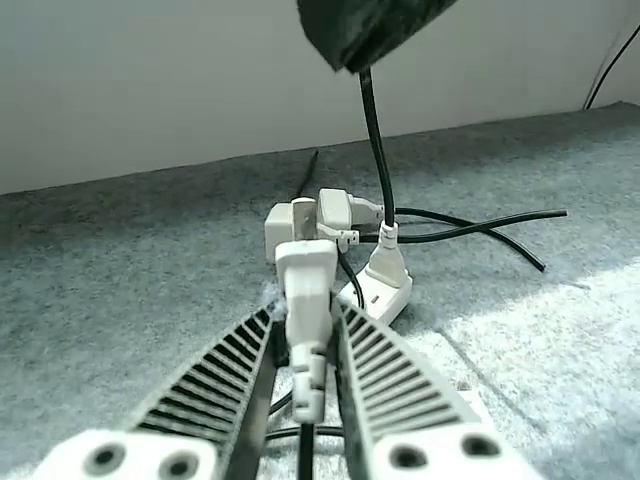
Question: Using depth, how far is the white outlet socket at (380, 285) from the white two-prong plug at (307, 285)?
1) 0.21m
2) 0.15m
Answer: 2

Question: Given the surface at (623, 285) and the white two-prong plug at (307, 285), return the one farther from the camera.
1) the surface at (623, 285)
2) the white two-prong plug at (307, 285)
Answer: 1

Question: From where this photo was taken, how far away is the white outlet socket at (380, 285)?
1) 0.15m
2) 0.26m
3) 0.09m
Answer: 2

